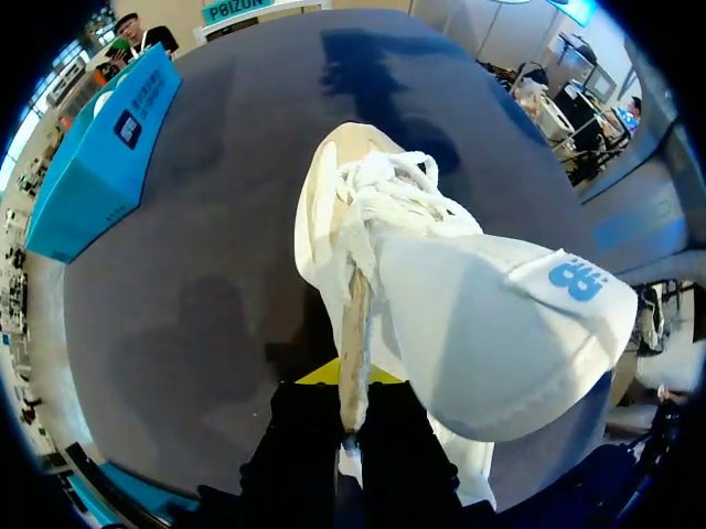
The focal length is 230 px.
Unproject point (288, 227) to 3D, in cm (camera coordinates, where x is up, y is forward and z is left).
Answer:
(3.9, 20.6, 5.7)

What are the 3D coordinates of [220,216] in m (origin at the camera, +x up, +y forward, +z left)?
(0.055, 0.208, 0.134)

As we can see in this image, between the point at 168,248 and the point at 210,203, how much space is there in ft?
0.23

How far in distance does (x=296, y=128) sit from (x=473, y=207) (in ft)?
0.71

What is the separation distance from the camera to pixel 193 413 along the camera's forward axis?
16.5cm

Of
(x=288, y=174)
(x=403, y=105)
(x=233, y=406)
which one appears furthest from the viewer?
(x=403, y=105)

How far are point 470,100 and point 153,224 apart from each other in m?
0.47

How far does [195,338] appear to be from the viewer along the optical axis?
182mm

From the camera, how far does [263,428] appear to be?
0.17 metres

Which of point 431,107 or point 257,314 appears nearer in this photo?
point 257,314

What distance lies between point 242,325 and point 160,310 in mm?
109

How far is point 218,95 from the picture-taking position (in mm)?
257

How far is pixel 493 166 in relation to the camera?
0.738 ft

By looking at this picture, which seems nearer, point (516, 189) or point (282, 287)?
point (282, 287)

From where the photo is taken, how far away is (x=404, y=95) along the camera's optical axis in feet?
0.82

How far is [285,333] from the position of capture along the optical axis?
18.6 cm

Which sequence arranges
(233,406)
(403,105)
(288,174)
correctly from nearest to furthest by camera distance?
(233,406) → (288,174) → (403,105)

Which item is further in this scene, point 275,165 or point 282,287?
point 275,165

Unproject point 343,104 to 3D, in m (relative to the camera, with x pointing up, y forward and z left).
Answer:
(0.211, 0.242, 0.009)

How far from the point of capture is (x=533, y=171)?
227 mm

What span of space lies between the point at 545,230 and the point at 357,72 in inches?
13.63

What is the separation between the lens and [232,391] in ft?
0.57

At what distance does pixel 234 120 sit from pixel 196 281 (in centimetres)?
21.8
